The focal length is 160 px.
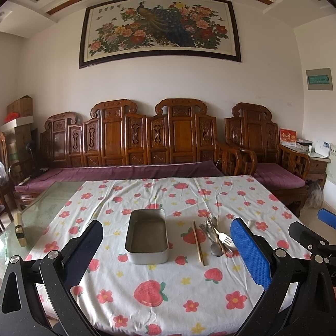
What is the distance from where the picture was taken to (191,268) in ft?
1.220

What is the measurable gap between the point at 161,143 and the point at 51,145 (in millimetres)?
1349

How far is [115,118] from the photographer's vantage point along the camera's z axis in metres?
1.511

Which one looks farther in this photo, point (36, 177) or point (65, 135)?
point (65, 135)

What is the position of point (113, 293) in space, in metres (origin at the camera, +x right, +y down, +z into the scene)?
(-0.137, 0.309, 0.287)

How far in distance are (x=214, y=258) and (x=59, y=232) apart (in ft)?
1.869

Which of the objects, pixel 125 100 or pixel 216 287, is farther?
pixel 125 100

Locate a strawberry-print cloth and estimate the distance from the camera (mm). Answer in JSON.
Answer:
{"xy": [167, 292], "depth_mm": 300}

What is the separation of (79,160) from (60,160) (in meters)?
0.289

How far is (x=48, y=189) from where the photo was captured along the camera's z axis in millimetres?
816

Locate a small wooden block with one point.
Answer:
[20, 229]

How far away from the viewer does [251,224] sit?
1.700 feet

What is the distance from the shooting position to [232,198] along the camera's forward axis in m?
0.710

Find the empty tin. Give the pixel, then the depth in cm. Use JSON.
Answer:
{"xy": [147, 237], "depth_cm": 49.4}

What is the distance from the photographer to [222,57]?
4.388 feet

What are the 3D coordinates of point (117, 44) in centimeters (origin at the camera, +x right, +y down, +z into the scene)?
(-54.1, -135.4, 127.6)

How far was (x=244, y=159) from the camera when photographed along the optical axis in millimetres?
1162

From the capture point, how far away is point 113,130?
1.530 meters

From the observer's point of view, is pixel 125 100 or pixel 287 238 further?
pixel 125 100

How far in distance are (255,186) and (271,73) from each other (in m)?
1.578
